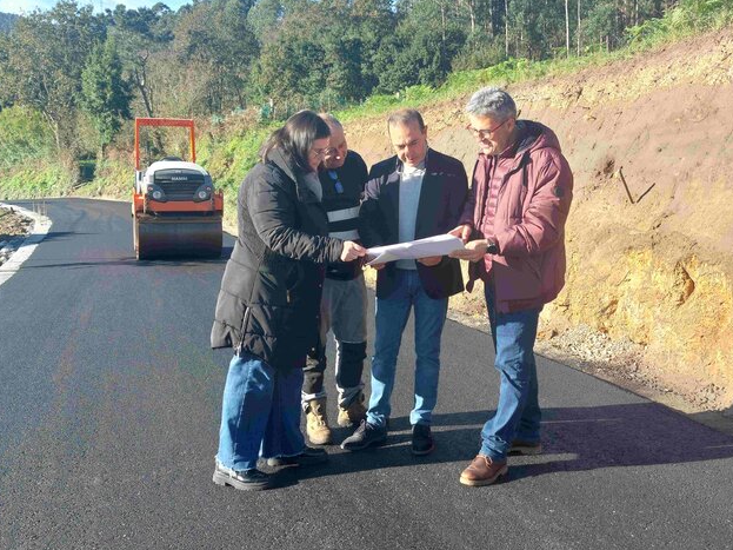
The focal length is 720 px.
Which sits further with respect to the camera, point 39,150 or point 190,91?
point 39,150

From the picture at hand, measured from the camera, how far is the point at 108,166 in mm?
52499

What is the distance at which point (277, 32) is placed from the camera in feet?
174

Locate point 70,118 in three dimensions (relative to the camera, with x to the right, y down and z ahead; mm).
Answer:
(-25176, -13372, 61838)

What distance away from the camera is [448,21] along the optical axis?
5286 centimetres

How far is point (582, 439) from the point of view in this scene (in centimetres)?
448

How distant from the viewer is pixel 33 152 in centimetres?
6536

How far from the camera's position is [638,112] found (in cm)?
873

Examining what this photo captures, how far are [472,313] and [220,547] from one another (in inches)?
227

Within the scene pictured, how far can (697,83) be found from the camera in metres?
8.08

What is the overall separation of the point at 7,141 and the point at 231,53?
28888 mm

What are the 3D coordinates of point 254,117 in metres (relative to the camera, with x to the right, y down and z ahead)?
(-5.96, -8.47, 38.45)

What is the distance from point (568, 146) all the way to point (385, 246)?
6.50 m

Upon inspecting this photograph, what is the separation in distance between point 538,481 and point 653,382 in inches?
93.0

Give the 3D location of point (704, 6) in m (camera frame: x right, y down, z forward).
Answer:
(4.57, -3.63, 9.37)

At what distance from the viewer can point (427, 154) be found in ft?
14.0

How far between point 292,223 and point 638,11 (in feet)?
147

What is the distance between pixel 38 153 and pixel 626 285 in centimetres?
6665

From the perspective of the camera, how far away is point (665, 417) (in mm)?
4867

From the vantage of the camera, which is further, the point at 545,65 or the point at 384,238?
the point at 545,65

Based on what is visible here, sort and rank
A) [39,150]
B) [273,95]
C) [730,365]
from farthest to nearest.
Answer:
[39,150] > [273,95] > [730,365]

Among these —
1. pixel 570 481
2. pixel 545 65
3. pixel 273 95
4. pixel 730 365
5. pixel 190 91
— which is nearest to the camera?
pixel 570 481

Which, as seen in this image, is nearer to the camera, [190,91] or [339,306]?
[339,306]
